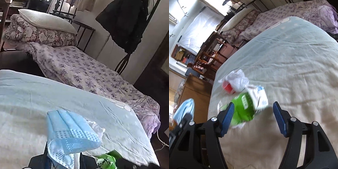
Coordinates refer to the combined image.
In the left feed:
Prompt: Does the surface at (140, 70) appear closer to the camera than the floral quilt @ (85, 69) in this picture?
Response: No

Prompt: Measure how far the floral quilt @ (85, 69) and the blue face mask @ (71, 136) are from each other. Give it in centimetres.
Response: It's about 115.6 cm.

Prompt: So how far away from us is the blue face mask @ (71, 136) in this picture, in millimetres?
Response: About 90 mm from the camera.

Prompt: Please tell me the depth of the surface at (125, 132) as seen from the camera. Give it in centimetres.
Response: 34.7 cm.

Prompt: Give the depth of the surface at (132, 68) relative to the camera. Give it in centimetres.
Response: The camera is 152.8 cm from the surface at (132, 68).

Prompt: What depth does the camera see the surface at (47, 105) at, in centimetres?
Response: That's 29.3 cm.

